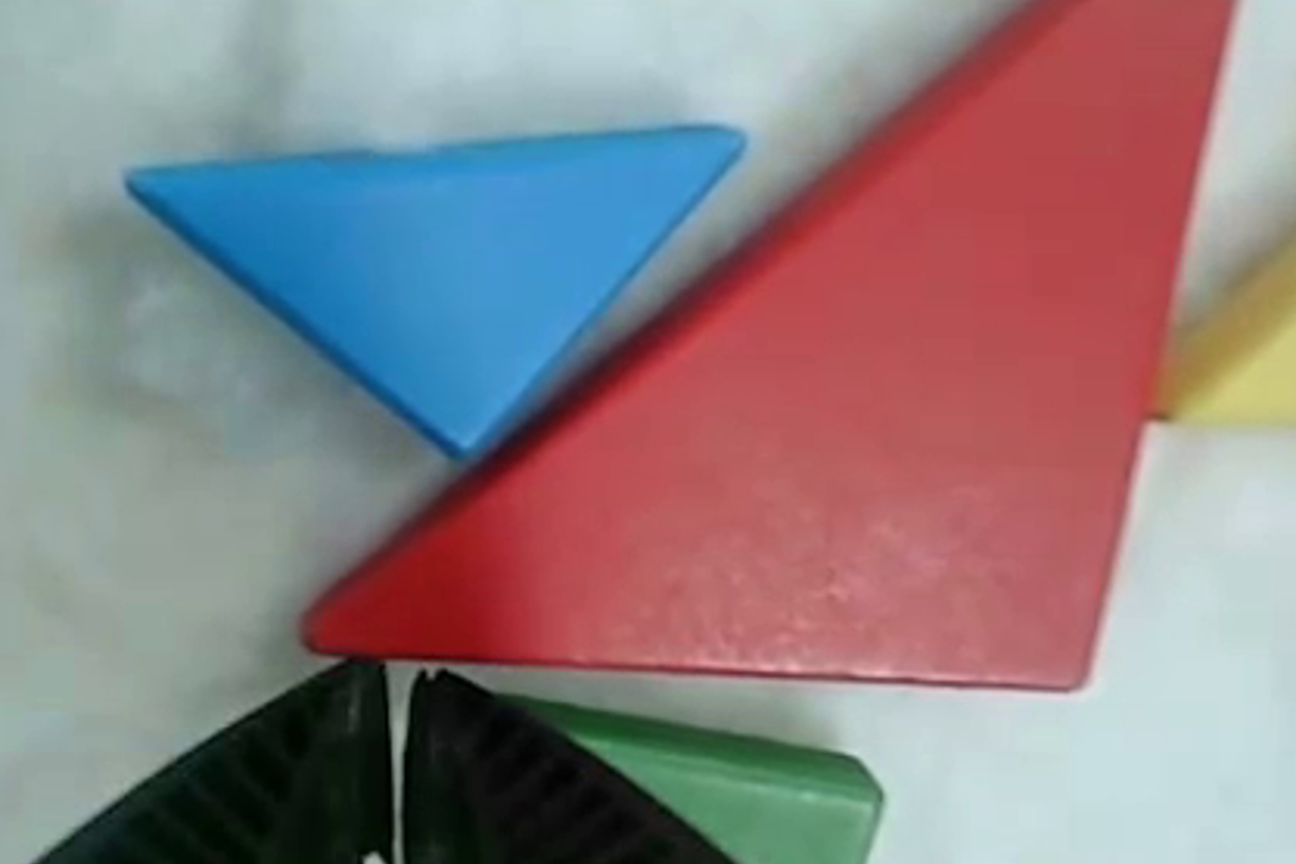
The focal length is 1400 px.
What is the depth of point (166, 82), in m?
0.11
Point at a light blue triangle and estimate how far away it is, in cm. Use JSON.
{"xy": [424, 259], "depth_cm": 10.9}
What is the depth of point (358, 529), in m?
0.12
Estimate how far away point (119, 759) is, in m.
0.13
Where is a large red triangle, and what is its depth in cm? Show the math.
Location: (890, 445)
Opposite edges: (764, 225), (1098, 622)
Apparent size = sqrt((1098 - 764)**2 + (622 - 225)**2) = 519 px
Actual size ~ 4.6 cm
Distance from the camera = focal length * actual size / apparent size = 1400 * 4.6 / 519 = 12.4 cm
